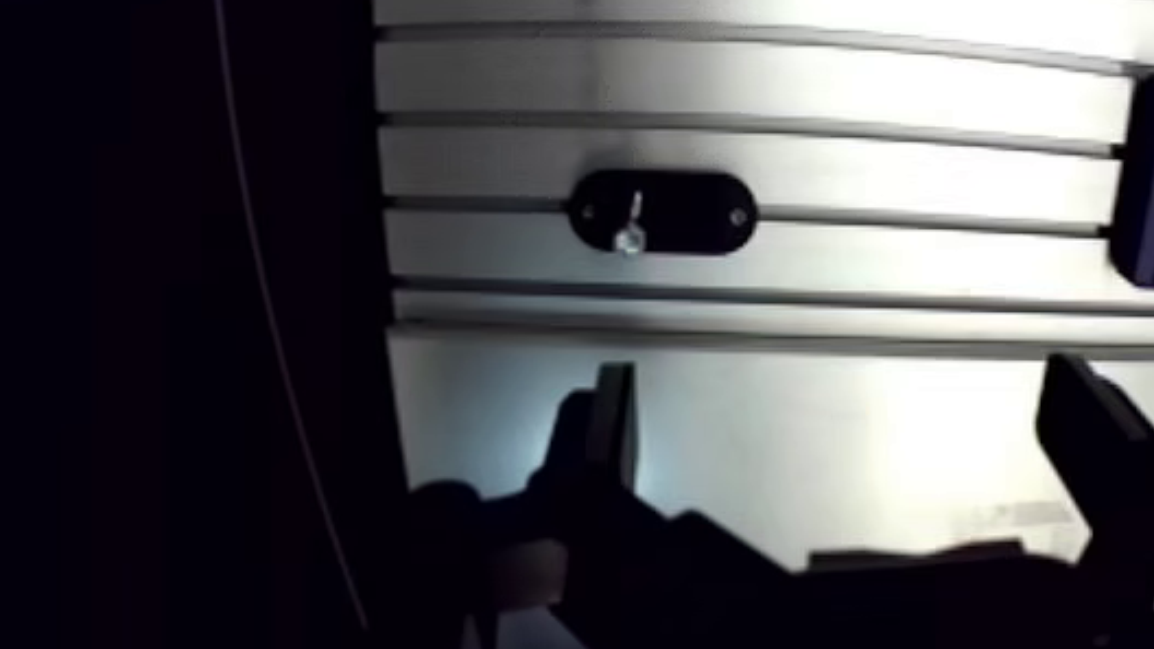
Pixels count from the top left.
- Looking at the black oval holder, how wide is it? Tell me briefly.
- 44 millimetres or so.
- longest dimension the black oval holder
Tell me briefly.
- 106 millimetres end to end.
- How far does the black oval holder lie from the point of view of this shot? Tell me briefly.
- It's 453 millimetres away.
